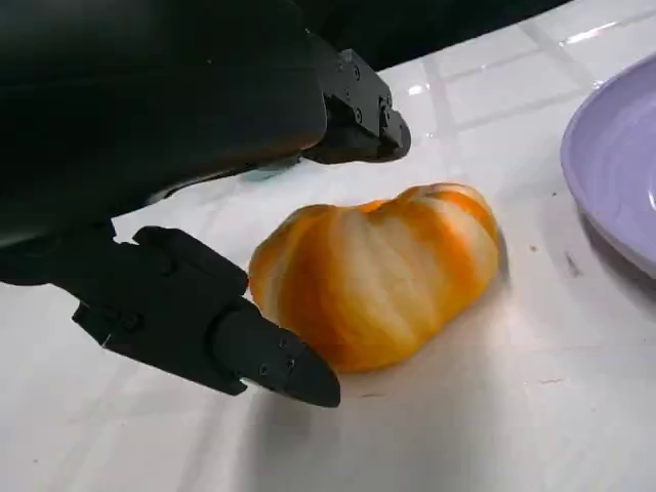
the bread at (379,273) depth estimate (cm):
13.6
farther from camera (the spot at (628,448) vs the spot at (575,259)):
spot at (575,259)
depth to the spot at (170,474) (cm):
15.2
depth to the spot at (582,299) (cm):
14.3
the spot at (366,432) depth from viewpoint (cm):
13.6
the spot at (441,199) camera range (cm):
15.6
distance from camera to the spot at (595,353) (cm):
12.7
